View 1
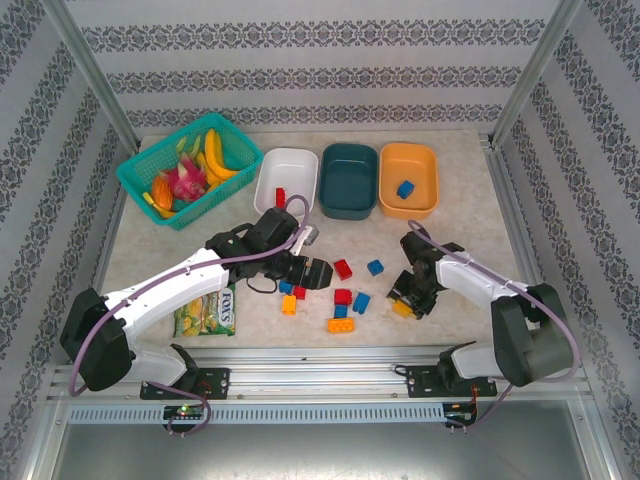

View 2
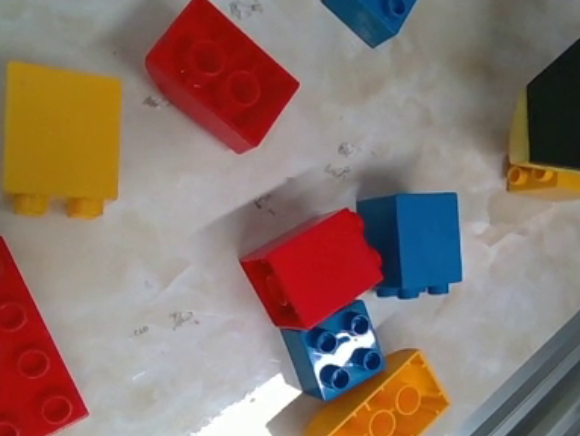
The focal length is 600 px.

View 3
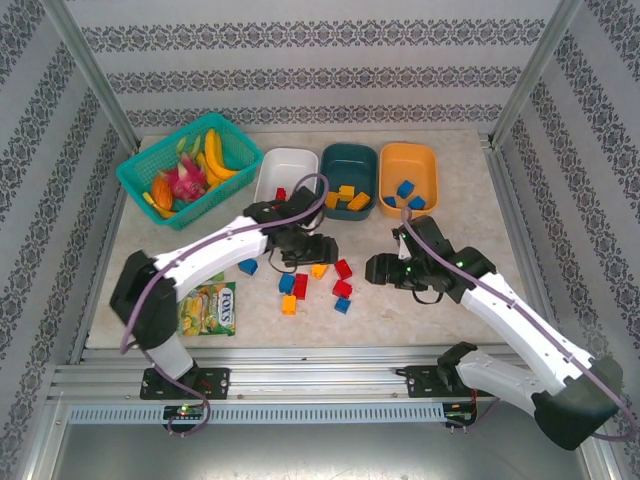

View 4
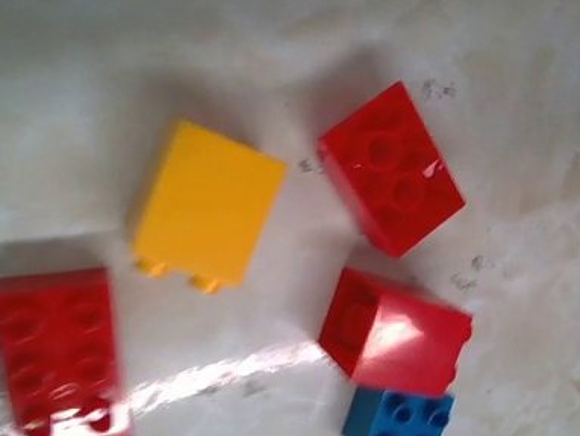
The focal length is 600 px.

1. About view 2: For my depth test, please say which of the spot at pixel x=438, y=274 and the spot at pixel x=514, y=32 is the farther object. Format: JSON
{"answer": "spot at pixel x=514, y=32"}
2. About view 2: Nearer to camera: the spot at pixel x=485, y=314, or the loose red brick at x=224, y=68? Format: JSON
{"answer": "loose red brick at x=224, y=68"}
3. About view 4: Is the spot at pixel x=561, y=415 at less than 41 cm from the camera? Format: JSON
{"answer": true}
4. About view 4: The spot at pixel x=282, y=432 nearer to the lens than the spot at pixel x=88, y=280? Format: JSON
{"answer": false}
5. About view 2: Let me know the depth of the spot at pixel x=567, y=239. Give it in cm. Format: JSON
{"answer_cm": 31.9}
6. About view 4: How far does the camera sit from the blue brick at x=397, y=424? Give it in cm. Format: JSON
{"answer_cm": 20.6}
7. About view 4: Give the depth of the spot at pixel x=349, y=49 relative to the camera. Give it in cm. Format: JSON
{"answer_cm": 20.1}
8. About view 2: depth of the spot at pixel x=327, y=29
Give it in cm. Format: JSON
{"answer_cm": 26.4}
